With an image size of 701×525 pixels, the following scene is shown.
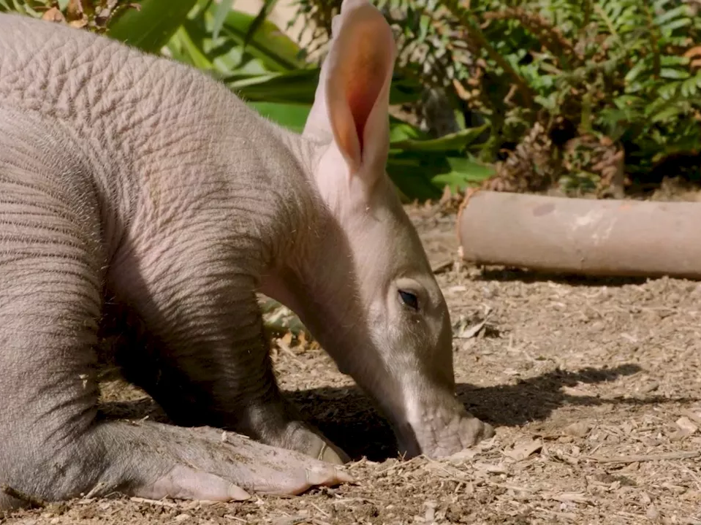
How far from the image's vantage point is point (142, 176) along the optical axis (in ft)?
11.1

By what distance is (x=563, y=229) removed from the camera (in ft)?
18.3

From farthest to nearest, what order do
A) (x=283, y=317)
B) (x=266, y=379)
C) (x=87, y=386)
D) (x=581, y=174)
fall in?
1. (x=581, y=174)
2. (x=283, y=317)
3. (x=266, y=379)
4. (x=87, y=386)

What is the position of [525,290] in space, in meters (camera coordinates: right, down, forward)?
(0.91, 0.14, 5.82)

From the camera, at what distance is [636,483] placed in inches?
126

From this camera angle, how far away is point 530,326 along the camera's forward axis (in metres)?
5.34

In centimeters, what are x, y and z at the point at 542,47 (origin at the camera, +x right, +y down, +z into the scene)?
(129, -145, 752)

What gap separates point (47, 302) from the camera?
2.99 m

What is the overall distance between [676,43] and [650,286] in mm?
2168

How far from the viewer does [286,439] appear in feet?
11.7

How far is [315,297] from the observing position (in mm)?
3856

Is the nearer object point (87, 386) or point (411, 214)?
point (87, 386)

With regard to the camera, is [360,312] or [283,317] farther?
[283,317]

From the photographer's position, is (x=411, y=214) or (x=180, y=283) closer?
(x=180, y=283)

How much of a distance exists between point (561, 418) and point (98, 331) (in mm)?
1656

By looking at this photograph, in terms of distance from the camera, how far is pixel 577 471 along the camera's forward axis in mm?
3284

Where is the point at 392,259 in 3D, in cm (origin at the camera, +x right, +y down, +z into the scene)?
(14, -1, 383)

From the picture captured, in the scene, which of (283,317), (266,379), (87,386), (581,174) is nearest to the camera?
(87,386)

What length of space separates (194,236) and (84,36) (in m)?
0.80

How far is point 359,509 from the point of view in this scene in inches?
116

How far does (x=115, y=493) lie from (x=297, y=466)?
20.3 inches

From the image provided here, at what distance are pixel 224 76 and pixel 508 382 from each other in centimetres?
318

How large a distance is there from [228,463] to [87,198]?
0.88 m
